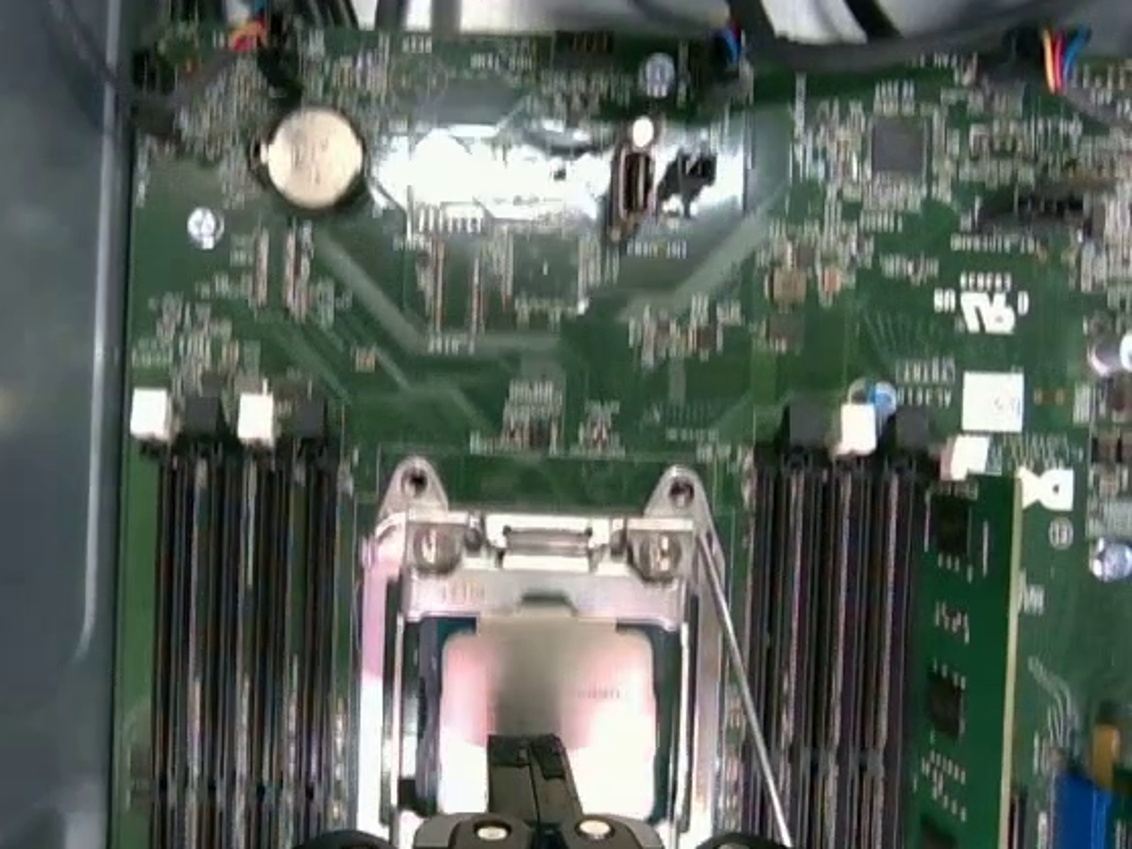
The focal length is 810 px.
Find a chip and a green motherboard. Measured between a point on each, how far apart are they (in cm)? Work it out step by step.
Chip: at (894, 137), depth ≈ 17.0 cm
Green motherboard: at (487, 273), depth ≈ 17.0 cm
Gap in the image plane ≈ 9.1 cm
Depth gap = 17.0 − 17.0 = 0.0 cm
Total distance = √(gap in the image plane² + depth gap²) = √(9.1² + 0.0²) = 9.1 cm
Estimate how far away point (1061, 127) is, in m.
0.17
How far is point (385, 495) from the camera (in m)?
0.17
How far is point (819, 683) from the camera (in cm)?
16.7
